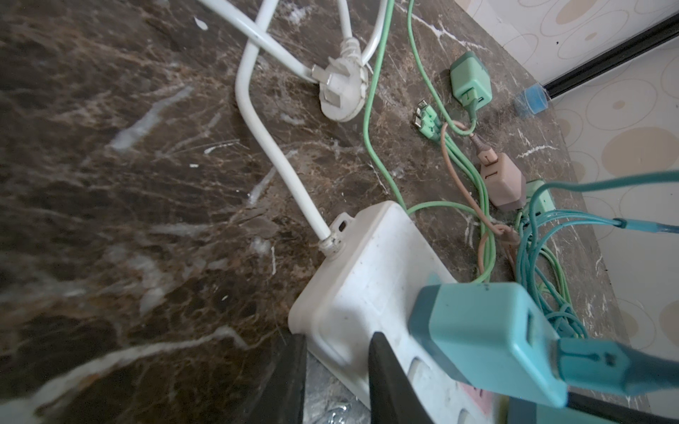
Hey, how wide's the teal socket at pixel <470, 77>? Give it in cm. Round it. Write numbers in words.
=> five centimetres
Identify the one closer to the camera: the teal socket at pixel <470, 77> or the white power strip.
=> the white power strip
